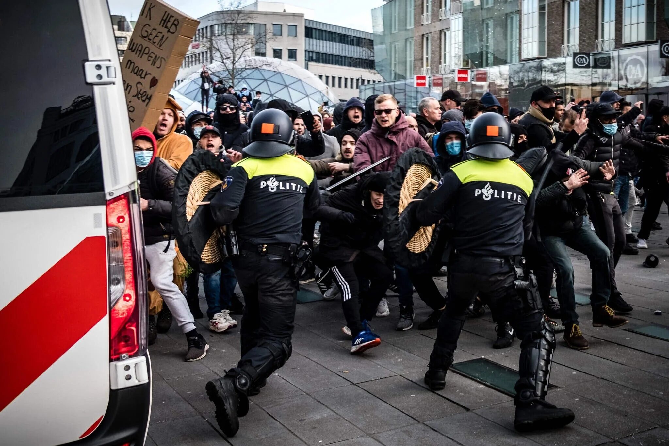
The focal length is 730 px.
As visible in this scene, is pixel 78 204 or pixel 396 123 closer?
pixel 78 204

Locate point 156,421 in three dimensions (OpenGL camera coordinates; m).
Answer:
(-1.13, -1.27, -4.66)

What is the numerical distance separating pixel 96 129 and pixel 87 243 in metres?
0.43

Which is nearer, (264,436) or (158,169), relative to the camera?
(264,436)

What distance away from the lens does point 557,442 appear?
4.26 meters

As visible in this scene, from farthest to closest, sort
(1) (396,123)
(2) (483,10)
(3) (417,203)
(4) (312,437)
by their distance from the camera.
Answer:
(2) (483,10), (1) (396,123), (3) (417,203), (4) (312,437)

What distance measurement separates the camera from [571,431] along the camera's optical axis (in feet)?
14.5

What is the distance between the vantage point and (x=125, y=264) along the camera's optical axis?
2824 millimetres

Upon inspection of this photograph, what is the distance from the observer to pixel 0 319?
8.41 ft

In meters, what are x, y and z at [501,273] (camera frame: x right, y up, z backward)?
(1.08, -0.33, -4.70)

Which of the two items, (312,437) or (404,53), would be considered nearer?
(312,437)

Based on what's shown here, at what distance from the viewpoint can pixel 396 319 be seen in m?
7.36

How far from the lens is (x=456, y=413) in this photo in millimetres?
4734

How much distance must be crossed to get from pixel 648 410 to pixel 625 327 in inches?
83.8

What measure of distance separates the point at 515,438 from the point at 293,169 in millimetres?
2208

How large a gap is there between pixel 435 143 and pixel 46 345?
5.37 metres

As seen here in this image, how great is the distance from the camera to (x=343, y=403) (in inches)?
195

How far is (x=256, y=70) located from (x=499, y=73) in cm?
2954

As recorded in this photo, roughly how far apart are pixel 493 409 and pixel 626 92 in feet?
66.9

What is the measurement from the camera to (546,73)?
2619 centimetres

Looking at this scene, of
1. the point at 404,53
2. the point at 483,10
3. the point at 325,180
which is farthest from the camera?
the point at 404,53

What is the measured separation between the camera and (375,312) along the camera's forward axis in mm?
6578

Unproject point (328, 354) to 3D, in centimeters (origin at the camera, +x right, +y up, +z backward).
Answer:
(-5, -110, -614)
